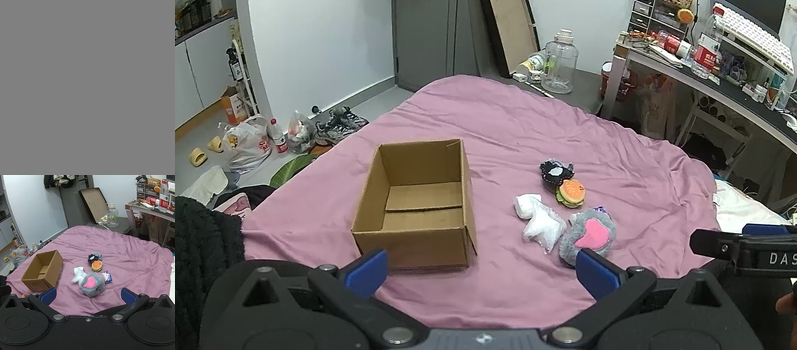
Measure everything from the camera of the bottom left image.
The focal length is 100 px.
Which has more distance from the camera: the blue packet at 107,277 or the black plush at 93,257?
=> The black plush
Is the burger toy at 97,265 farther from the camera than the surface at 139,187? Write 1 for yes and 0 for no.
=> 0
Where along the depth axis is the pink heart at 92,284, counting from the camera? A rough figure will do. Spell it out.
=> Three hundred forty-six millimetres
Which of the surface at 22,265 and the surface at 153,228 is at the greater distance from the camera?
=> The surface at 153,228
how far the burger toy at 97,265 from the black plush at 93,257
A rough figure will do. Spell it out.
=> Fifty-five millimetres
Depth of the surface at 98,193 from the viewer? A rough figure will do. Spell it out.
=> One thousand thirteen millimetres
